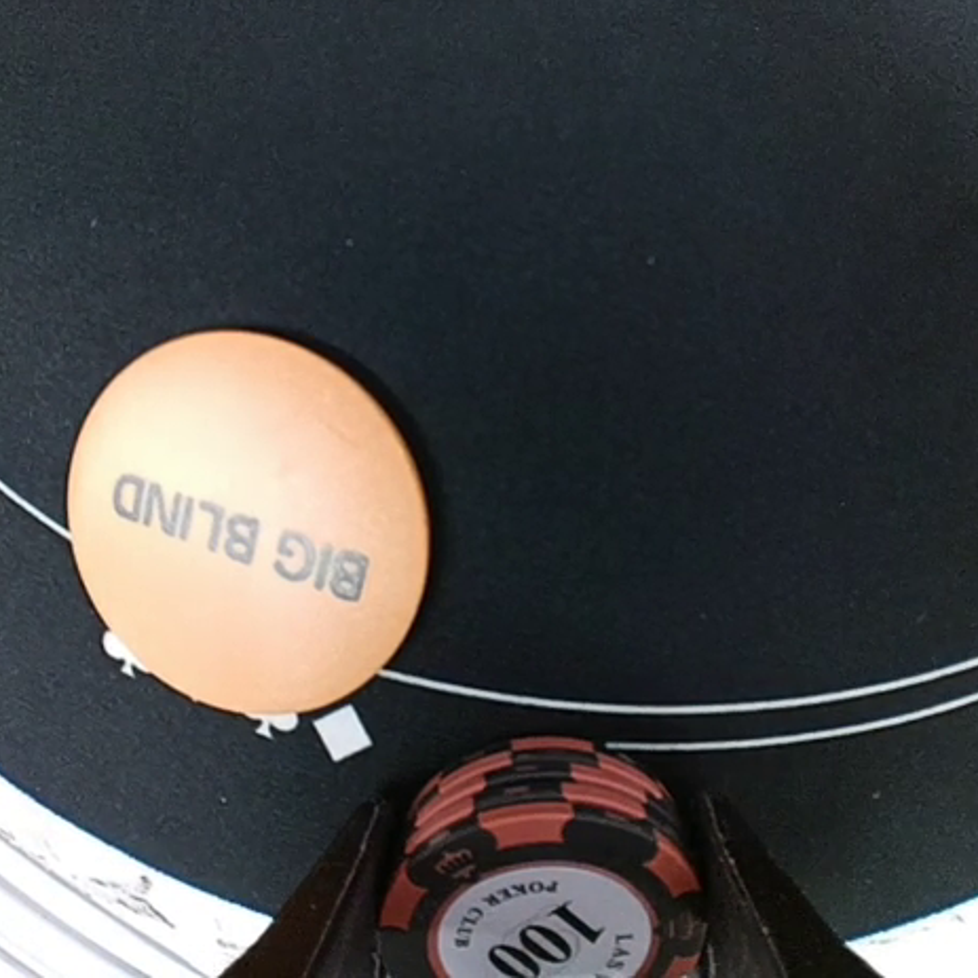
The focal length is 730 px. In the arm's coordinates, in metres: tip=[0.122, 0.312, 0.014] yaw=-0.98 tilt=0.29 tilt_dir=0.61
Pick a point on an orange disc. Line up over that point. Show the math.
Orange disc: at (248, 518)
Spot straight below the gripper: (541, 835)
Gap right in the picture ≈ -0.035 m
Gap up in the picture ≈ 0.047 m
Picture right, in the arm's axes = (cos(yaw), sin(yaw)) = (cos(-0.98), sin(-0.98)) = (0.557, -0.830)
Picture up, in the arm's axes = (-sin(yaw), cos(yaw)) = (0.830, 0.557)
Move = gap right · picture right + gap up · picture up = -0.035 · (0.557, -0.830) + 0.047 · (0.830, 0.557) = (0.020, 0.055) m
Goal = tip + move = (0.122, 0.312) + (0.020, 0.055) = (0.142, 0.367) m
Length of the move = √(0.020² + 0.055²) = 0.059 m
Lined up before moving (within 0.02 m)? 0.059 ≥ 0.02, so no
